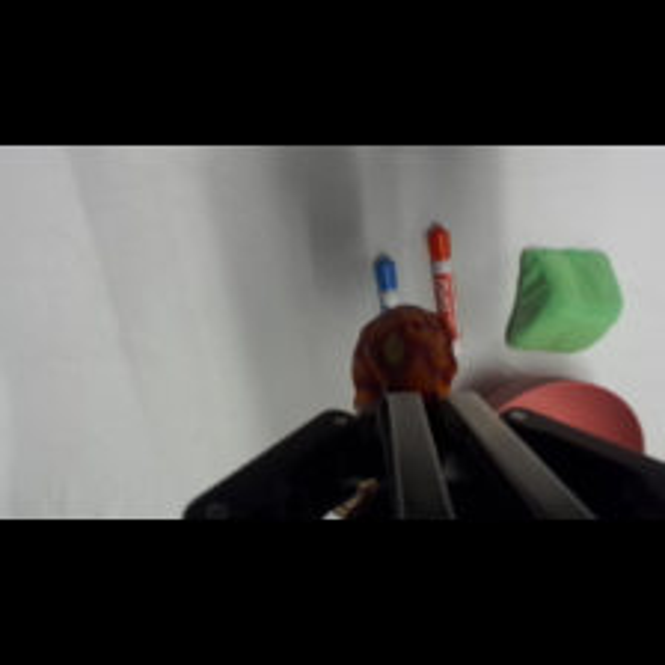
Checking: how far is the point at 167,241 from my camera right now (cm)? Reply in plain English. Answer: In camera coordinates, the point at 167,241 has a depth of 31.9 cm.
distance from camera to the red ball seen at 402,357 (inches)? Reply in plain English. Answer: The red ball seen at 402,357 sits 5.3 in from the camera.
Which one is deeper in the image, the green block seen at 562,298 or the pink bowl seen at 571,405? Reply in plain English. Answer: As for the pink bowl seen at 571,405 and the green block seen at 562,298, the farther away is the pink bowl.
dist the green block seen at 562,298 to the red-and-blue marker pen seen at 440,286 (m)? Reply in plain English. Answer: The green block seen at 562,298 and the red-and-blue marker pen seen at 440,286 sit about 0.102 m from each other.
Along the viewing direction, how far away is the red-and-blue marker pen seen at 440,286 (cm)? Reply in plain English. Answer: The distance from the camera to the red-and-blue marker pen seen at 440,286 is 33.4 cm.
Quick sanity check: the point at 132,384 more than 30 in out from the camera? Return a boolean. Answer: False
